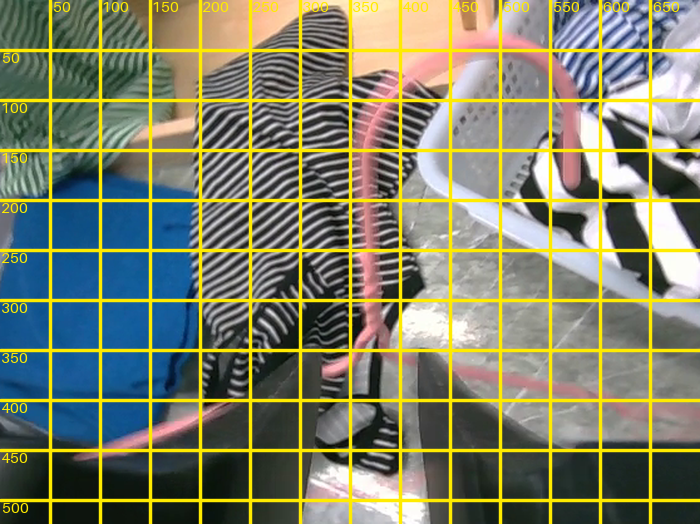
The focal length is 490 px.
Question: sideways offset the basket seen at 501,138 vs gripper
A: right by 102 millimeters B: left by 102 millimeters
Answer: A

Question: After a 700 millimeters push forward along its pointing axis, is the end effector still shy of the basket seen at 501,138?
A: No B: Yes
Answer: A

